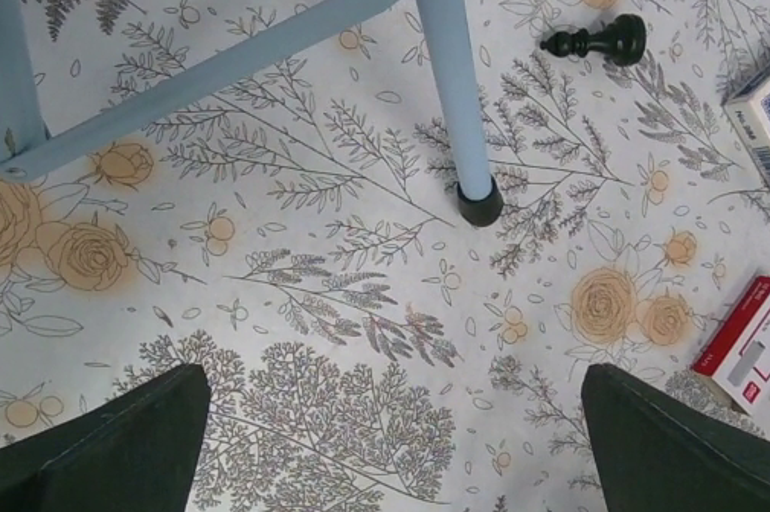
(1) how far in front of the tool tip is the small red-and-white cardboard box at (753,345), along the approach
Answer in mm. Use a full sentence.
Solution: Along the gripper's pointing direction, the small red-and-white cardboard box at (753,345) lies ahead of the fingertips by 121 millimetres.
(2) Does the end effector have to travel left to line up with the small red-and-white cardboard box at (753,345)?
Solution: No
